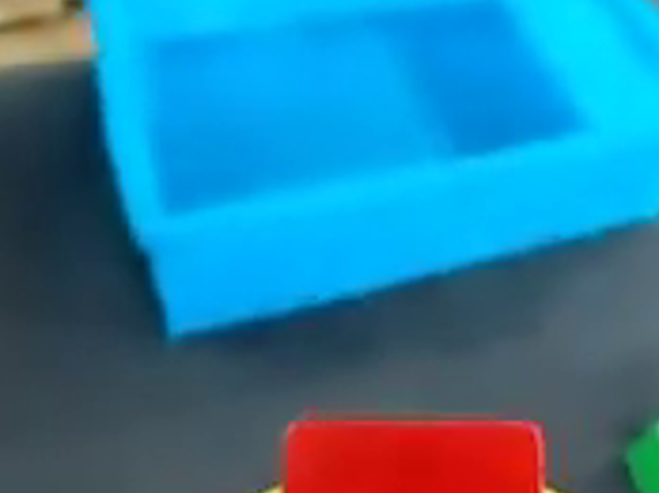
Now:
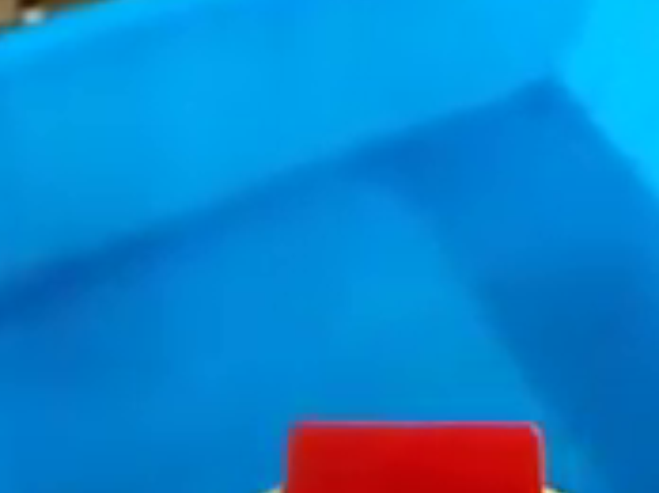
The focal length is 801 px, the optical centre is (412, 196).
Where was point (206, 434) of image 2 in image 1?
[268, 115]
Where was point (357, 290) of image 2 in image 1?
[362, 71]
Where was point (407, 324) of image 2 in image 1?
[385, 90]
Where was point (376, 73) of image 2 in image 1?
out of view
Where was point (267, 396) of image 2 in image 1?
[303, 105]
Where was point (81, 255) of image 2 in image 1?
[219, 34]
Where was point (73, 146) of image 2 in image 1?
out of view
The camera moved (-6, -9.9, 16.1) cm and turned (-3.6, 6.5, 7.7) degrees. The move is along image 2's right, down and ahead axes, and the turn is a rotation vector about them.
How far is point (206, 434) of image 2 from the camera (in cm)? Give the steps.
Match in image 1: (268, 115)
Lens distortion: too large to triangulate
Estimated depth ≈ 17.1 cm
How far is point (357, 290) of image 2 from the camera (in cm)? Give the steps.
Match in image 1: (362, 71)
Lens distortion: small
Corrected for the turn = (362, 71) rotated by (3.6, -6.5, -7.7) degrees = (249, 31)
Shift in y = 31 - 290 = -259 px
Pixels from centre = 31 - 196 = -165 px
Depth = (focal length * move down - pixels from centre * move ahead) / shift = (801 * (-9.9) - (-165) * 16.1) / (-259) = (-7929.9 - (-2656.5)) / (-259) = -5273.4 / (-259) = 20.4 cm
